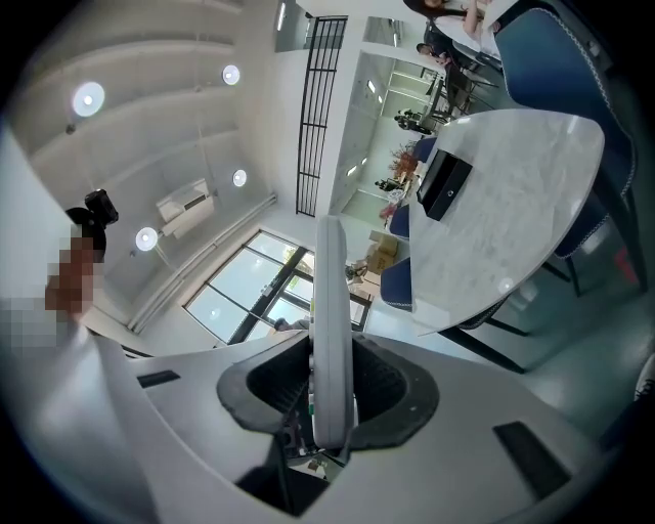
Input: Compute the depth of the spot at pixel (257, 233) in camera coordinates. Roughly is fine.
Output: 498 centimetres
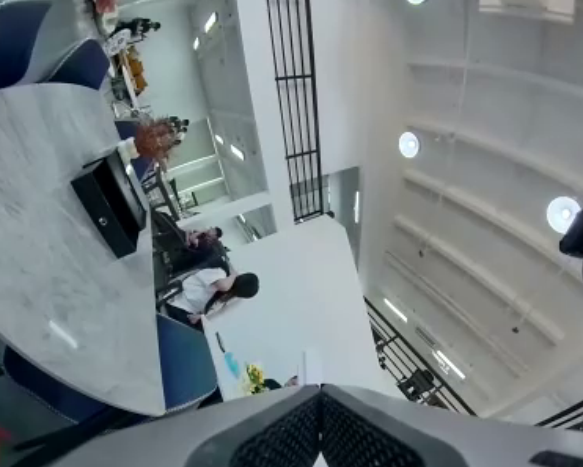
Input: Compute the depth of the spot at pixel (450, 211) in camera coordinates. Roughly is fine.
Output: 492 centimetres
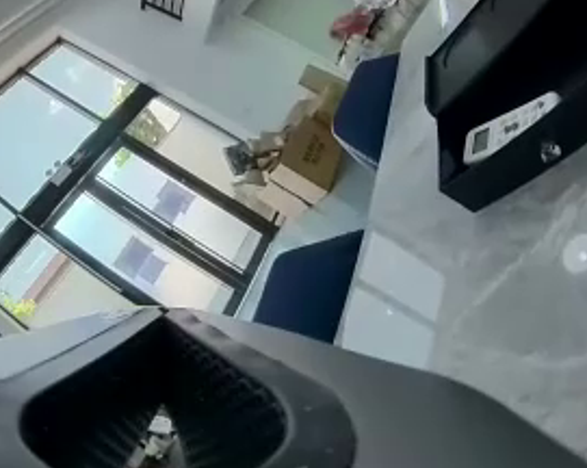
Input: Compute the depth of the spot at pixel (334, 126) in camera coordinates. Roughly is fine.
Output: 87 centimetres
